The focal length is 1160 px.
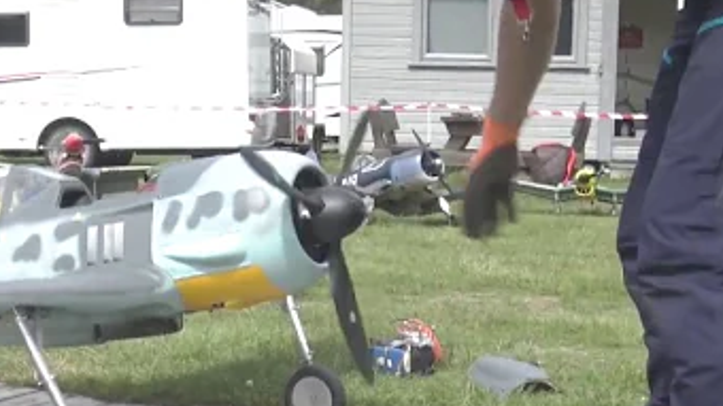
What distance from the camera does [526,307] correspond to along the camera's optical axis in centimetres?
703

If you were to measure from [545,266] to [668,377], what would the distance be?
578 cm

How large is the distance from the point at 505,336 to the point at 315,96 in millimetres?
21049

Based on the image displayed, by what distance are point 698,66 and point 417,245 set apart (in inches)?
276

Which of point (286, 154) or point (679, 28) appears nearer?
point (679, 28)

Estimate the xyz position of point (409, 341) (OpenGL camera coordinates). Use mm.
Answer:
(205, -601, -5071)

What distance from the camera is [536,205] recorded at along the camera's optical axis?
13.2m

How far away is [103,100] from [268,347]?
42.8 feet

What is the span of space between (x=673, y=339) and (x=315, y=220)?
113 centimetres

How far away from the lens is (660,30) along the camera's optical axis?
2238 centimetres

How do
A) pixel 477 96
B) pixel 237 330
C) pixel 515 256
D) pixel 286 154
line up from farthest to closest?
pixel 477 96
pixel 515 256
pixel 237 330
pixel 286 154

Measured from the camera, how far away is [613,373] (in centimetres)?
507

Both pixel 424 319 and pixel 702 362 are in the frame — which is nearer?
pixel 702 362

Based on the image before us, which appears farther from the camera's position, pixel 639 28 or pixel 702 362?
pixel 639 28

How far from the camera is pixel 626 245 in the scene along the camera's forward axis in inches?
123

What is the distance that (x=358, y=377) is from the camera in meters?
4.86

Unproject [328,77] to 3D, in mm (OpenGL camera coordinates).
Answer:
(-837, 3150, -29089)

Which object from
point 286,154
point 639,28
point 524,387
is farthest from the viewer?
point 639,28

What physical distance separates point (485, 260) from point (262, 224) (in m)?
5.57

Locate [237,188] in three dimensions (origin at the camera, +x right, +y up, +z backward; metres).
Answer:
(-0.37, 0.04, -3.41)

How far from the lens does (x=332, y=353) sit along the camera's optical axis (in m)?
5.29

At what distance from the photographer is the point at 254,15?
60.2 feet

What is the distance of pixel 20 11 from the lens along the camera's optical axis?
17.8 metres
